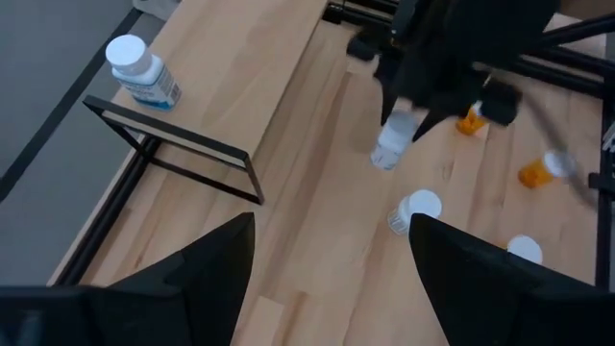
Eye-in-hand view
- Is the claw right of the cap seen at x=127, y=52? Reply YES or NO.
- YES
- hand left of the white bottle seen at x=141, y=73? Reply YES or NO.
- NO
